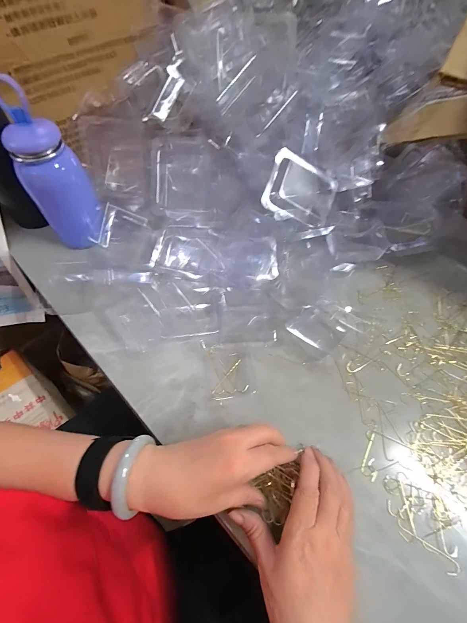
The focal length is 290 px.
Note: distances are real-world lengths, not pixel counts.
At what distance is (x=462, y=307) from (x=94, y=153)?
2.017ft

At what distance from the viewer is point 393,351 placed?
1.209 ft

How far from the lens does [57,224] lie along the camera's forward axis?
0.42 m

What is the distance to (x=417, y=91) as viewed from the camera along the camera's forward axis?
1.488ft

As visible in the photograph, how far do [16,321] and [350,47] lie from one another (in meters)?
0.69

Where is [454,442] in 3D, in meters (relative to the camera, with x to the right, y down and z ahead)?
(0.249, 0.150, 0.307)

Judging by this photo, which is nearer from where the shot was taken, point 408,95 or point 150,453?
point 150,453

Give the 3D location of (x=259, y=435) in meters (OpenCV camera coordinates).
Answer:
(0.024, 0.117, 0.258)

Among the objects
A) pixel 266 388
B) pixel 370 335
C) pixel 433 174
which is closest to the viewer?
pixel 266 388

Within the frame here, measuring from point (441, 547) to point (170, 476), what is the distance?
0.27 m

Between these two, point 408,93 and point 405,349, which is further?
point 408,93

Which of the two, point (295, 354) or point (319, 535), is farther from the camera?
point (295, 354)

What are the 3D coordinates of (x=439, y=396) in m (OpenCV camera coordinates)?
(0.250, 0.106, 0.335)

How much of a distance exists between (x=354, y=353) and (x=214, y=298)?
199 mm

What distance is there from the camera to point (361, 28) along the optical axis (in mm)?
439

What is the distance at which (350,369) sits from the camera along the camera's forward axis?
0.35 metres

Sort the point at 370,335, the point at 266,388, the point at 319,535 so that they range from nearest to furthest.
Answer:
the point at 319,535 < the point at 266,388 < the point at 370,335

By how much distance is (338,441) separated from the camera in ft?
1.02

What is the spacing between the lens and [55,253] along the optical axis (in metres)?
0.46

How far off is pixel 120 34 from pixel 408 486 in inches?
27.48

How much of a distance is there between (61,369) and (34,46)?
0.62 m

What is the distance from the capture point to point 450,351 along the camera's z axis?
36.9 centimetres

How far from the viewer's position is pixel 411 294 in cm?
41.8
